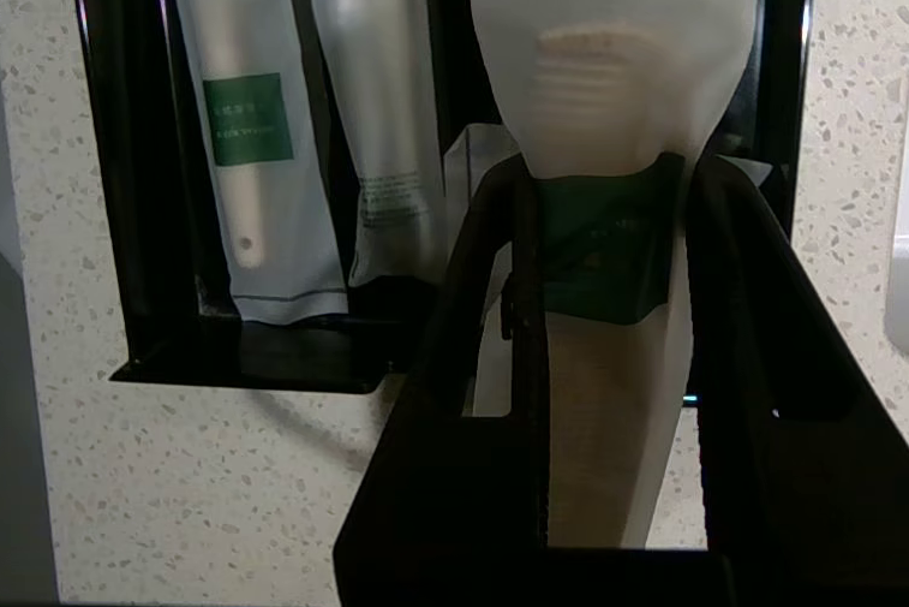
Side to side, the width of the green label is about 2.4 cm.
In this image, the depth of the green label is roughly 25.1 cm.
